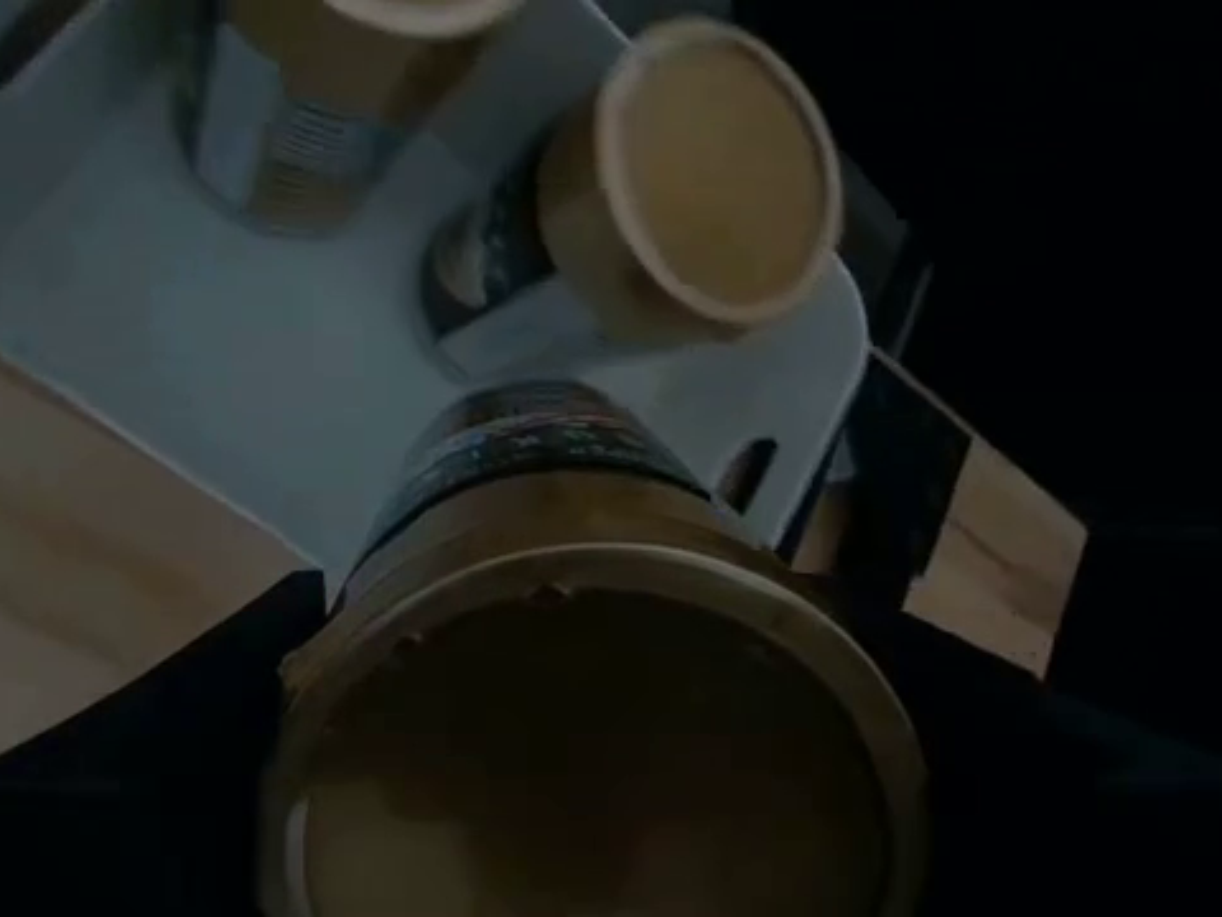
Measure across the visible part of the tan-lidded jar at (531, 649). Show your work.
Real size ~ 4.9 cm
Edges: (299, 649), (861, 649)
Size in the image = 861 - 299 = 562 px
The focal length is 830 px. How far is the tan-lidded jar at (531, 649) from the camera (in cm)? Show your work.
Distance from the camera = focal length * real size / size in the image = 830 * 4.9 / 562 = 7.2 cm
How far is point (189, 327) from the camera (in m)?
0.23
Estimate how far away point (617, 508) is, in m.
0.07
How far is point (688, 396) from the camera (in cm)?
24.5
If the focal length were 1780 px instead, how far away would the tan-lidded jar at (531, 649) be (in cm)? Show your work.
Distance from the camera = focal length * real size / size in the image = 1780 * 4.9 / 562 = 15.5 cm
